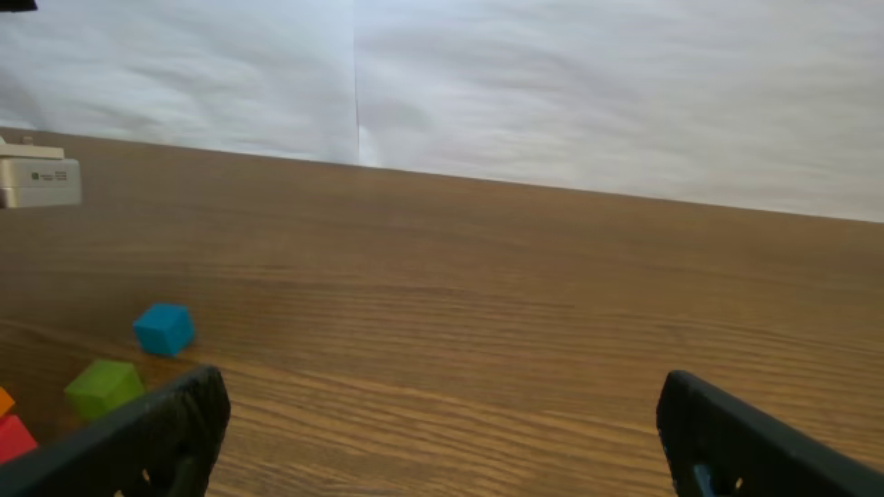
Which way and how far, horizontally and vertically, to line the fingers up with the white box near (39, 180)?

Translate 19.8 centimeters left and 0.2 centimeters up.

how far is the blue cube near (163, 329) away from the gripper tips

About 29.7 centimeters straight-line.

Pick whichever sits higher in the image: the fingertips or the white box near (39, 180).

The white box near (39, 180) is higher in the image.

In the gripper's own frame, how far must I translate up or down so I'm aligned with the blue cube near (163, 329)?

You'd move 12.6 centimeters down.

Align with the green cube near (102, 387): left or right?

Looks like left.

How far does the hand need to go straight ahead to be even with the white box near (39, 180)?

Close to 13.2 centimeters.

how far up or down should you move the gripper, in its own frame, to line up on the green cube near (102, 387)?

It's 12.6 centimeters down in the gripper's frame.

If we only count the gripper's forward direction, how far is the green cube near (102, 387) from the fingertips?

Still 12.3 centimeters.

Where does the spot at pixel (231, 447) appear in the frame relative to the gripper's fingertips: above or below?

In the frame, the spot at pixel (231, 447) is below the gripper's fingertips.

